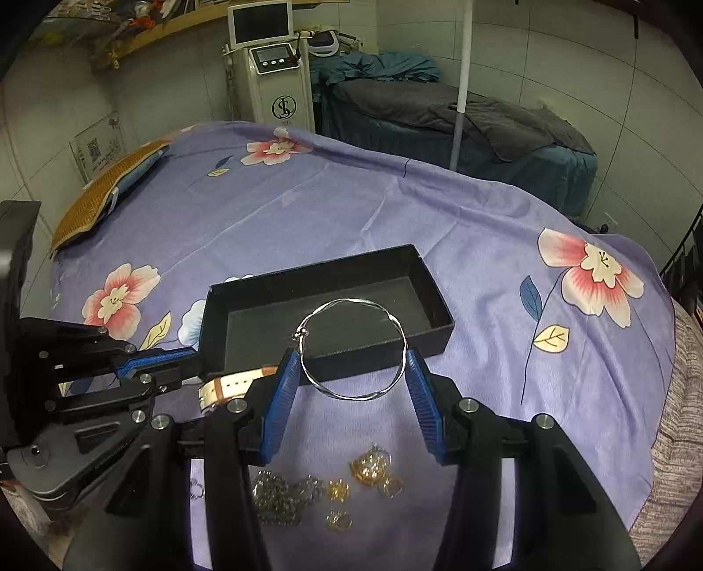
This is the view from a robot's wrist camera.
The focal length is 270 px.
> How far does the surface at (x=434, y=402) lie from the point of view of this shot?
0.079 m
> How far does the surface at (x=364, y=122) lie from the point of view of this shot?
1.162 m
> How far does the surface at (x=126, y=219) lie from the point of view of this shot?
0.400 m
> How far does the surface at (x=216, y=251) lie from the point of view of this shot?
0.326 m
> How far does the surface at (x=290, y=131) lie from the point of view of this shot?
0.502 m
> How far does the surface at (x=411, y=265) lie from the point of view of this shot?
0.260 m
